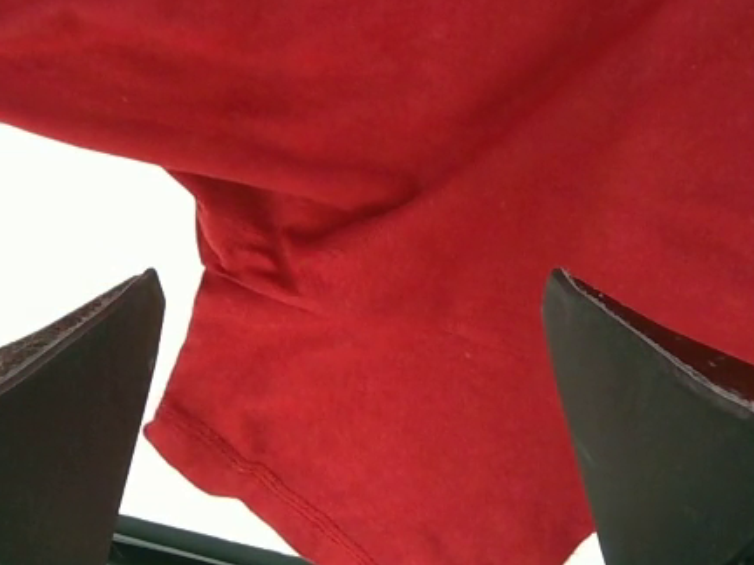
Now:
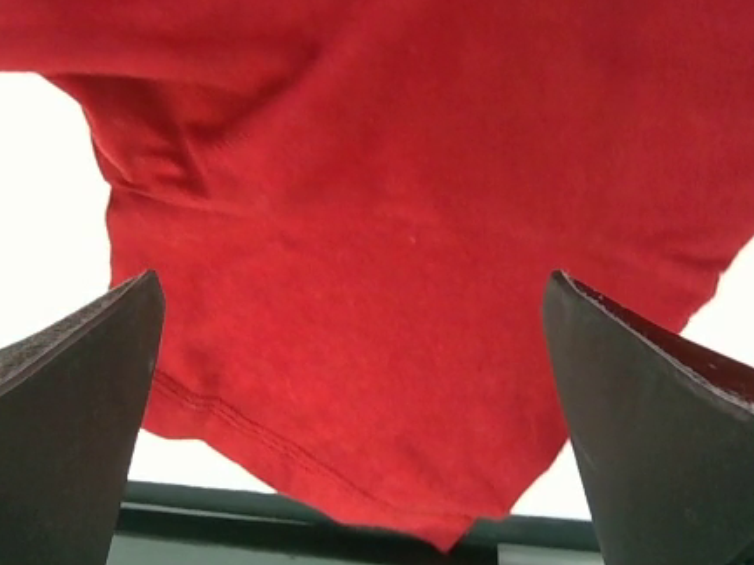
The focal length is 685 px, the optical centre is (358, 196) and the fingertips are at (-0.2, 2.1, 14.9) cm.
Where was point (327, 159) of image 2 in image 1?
[407, 278]
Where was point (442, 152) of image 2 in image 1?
[509, 288]
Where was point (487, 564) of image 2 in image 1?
out of view
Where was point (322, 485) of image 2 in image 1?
[344, 557]
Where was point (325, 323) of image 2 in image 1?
[375, 414]
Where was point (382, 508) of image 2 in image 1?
out of view
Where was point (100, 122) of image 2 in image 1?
[209, 216]
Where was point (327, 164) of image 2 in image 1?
[406, 282]
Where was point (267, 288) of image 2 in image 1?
[329, 377]
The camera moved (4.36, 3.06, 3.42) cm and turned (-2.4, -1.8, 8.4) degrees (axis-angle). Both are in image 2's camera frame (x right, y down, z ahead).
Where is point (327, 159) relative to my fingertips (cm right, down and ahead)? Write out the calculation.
Same point in image 1: (407, 278)
Lens distortion: small
With the camera's turn undone = (407, 278) rotated by (2.4, 1.8, -8.4) degrees = (438, 240)
Shift in x = 438 − 327 = 111 px
Pixels from centre = 438 − 358 = 80 px
Depth = (focal length × move right − pixels from centre × move ahead) ÷ shift = (685 × 4.36 − 80 × 3.42) ÷ 111 = (2986.6 − 273.6) ÷ 111 = 2713 ÷ 111 = 24.4 cm
Right of the camera = (x − centre x) × depth ÷ focal length = (327 − 358) × 24.4 ÷ 685 = -1.1 cm
Down from the camera = (y − centre y) × depth ÷ focal length = (159 − 196) × 24.4 ÷ 685 = -1.3 cm
From the fingertips = (right, down, depth) − fingertips = (-1.1, -1.3, 24.4) − (-0.2, 2.1, 14.9) = (-0.9, -3.4, 9.5) cm
Is that point where the fingertips would close? no
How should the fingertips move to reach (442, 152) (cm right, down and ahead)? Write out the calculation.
Same point in image 1: (509, 288)
Lens distortion: small
With the camera's turn undone = (509, 288) rotated by (2.4, 1.8, -8.4) degrees = (541, 235)
Shift in x = 541 − 442 = 99 px
Pixels from centre = 541 − 358 = 183 px
Depth = (focal length × move right − pixels from centre × move ahead) ÷ shift = (685 × 4.36 − 183 × 3.42) ÷ 99 = (2986.6 − 625.86) ÷ 99 = 2360.74 ÷ 99 = 23.8 cm
Right of the camera = (x − centre x) × depth ÷ focal length = (442 − 358) × 23.8 ÷ 685 = 2.9 cm
Down from the camera = (y − centre y) × depth ÷ focal length = (152 − 196) × 23.8 ÷ 685 = -1.5 cm
From the fingertips = (right, down, depth) − fingertips = (2.9, -1.5, 23.8) − (-0.2, 2.1, 14.9) = (3.1, -3.6, 8.9) cm
Is that point where the fingertips would close? no
